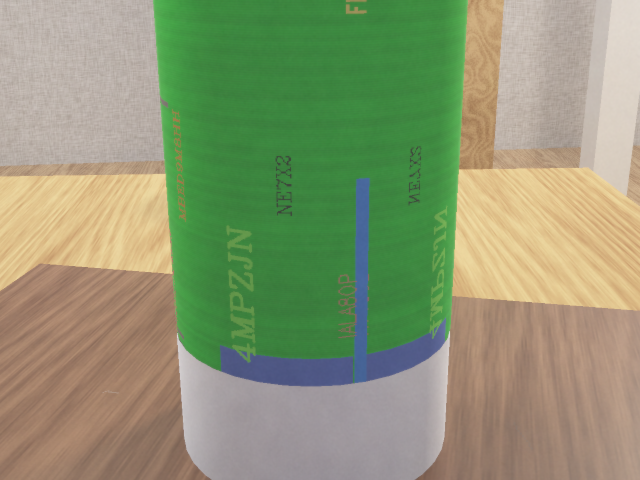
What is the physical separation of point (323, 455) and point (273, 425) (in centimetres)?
1.7

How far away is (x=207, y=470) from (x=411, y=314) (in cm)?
8.2

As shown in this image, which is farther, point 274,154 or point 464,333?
point 464,333

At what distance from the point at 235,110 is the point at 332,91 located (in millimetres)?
25

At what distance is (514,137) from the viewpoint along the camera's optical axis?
3.34 m

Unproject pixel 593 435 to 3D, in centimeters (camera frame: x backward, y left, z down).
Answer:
(-27.7, -9.1, 6.5)

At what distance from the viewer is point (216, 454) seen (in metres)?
0.25

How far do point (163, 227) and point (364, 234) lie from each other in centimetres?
28.4

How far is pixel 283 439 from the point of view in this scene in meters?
0.23

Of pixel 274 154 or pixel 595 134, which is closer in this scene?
pixel 274 154

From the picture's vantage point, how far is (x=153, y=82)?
3111 millimetres

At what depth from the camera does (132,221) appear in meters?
0.49

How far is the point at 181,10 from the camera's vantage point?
20.8cm

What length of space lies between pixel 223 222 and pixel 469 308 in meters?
0.18

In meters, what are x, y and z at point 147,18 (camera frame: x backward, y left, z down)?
(-3.032, 0.630, -0.809)

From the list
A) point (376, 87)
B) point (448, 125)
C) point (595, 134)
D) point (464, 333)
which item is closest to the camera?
point (376, 87)

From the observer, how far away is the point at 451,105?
22.4cm

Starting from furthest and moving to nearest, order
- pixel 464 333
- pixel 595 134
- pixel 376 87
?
pixel 595 134 > pixel 464 333 > pixel 376 87

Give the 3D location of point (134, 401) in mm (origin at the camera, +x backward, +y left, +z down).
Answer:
(-299, 67, 58)

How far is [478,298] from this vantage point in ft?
1.25

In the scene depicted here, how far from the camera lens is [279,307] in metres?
0.22
